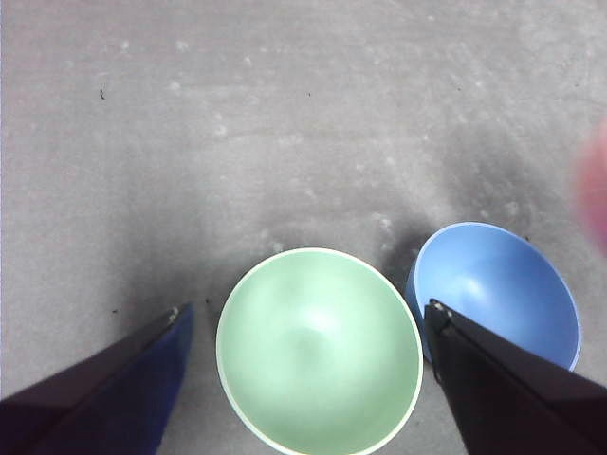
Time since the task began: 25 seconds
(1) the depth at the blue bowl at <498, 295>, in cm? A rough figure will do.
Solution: Around 42 cm
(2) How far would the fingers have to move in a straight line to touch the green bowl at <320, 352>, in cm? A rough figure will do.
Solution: Around 25 cm
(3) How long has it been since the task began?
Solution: 25 seconds
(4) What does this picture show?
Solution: A pale green bowl and a blue bowl sit side by side on a worn grey surface, with dark, blurry gripper fingers at the bottom and a pinkish blur at the right edge.
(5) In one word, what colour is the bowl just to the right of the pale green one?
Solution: Blue
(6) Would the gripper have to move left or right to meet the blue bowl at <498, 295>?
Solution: Right
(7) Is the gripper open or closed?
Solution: It is open
